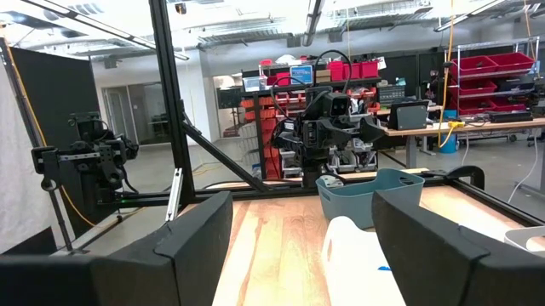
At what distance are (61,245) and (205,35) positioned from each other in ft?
12.718

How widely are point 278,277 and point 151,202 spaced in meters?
0.538

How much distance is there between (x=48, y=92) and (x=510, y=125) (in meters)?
3.881

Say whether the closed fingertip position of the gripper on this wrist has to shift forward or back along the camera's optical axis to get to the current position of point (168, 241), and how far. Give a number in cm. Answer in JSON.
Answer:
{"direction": "back", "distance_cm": 4.4}

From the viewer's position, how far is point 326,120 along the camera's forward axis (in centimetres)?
60.5

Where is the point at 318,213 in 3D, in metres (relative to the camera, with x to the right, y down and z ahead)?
(0.103, 0.137, 0.639)

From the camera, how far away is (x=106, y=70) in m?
5.081

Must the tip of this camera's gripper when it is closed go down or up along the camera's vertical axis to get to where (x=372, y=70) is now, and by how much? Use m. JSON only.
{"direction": "up", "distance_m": 0.701}

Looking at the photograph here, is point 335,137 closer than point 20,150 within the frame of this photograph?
Yes

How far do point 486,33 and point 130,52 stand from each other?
637.9cm

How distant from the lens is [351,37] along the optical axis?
4962 mm

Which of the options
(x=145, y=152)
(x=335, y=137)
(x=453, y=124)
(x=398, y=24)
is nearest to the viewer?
(x=335, y=137)

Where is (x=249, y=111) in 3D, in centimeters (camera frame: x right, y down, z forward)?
(-25.6, -45.2, 287.1)

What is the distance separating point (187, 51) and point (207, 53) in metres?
0.357

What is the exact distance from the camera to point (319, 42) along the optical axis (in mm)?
5061

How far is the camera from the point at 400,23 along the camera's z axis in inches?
187.76

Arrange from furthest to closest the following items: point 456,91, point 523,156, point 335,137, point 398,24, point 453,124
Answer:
point 398,24 > point 456,91 > point 523,156 > point 453,124 > point 335,137

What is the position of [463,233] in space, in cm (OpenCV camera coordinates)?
(4.8, 2.0, 6.9)

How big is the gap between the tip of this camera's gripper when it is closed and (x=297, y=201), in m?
0.633

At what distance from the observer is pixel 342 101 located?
0.616 m

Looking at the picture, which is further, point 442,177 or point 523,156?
point 523,156

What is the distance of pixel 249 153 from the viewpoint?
2.905 m

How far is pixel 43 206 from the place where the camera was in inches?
91.36

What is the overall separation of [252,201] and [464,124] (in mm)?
2084

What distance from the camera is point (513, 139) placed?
439.0 cm

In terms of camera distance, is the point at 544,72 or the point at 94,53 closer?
the point at 544,72

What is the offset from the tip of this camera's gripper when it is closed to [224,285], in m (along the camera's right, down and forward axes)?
(-0.086, 0.181, 0.309)
